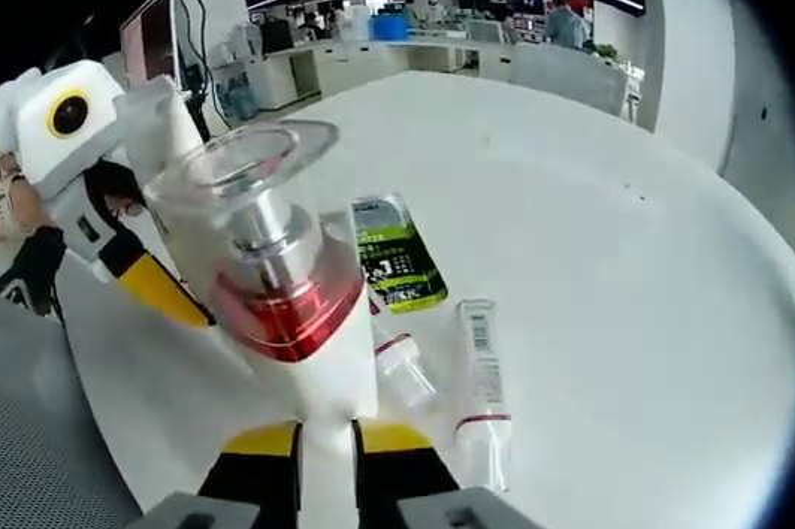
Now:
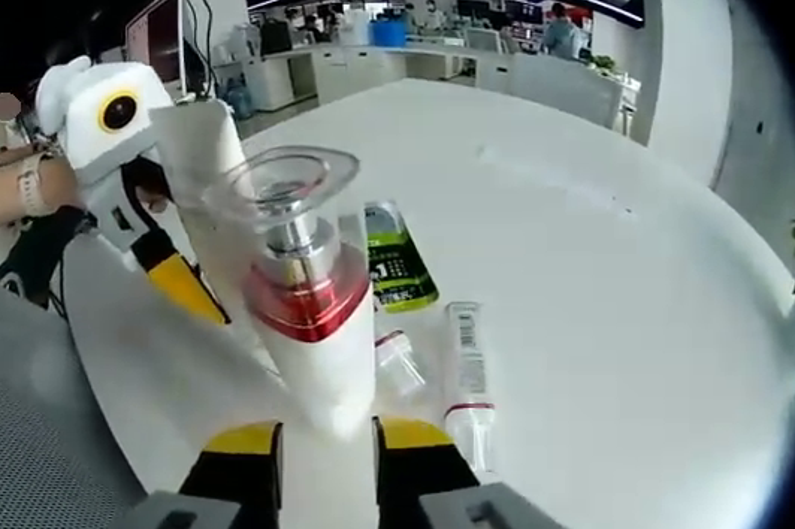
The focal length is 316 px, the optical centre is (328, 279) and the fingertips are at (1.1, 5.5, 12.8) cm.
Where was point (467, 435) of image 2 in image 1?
[480, 449]
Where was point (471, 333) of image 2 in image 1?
[485, 336]
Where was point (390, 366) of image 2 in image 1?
[395, 374]
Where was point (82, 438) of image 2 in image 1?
[78, 448]
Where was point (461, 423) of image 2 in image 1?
[474, 436]
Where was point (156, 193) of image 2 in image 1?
[125, 198]
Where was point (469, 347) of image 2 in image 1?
[484, 351]
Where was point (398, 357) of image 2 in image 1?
[404, 364]
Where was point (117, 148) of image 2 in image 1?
[74, 154]
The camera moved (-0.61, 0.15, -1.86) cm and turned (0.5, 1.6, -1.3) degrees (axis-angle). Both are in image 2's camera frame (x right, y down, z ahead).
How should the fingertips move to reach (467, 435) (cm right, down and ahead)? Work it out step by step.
Same point in image 1: (480, 449)
Lens distortion: too large to triangulate
Depth by eye ≈ 14.7 cm
Right of the camera ≈ 7.7 cm
Down from the camera ≈ 8.7 cm
From the fingertips = (right, down, depth) - fingertips = (7.7, 8.7, 14.7) - (1.1, 5.5, 12.8) = (6.6, 3.2, 1.9) cm
Between the fingers? no
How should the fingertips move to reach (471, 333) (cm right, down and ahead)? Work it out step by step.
Same point in image 1: (485, 336)
Lens distortion: too large to triangulate
Depth by eye ≈ 18.7 cm
Right of the camera ≈ 9.2 cm
Down from the camera ≈ 3.5 cm
From the fingertips = (right, down, depth) - fingertips = (9.2, 3.5, 18.7) - (1.1, 5.5, 12.8) = (8.1, -2.0, 5.9) cm
Between the fingers? no
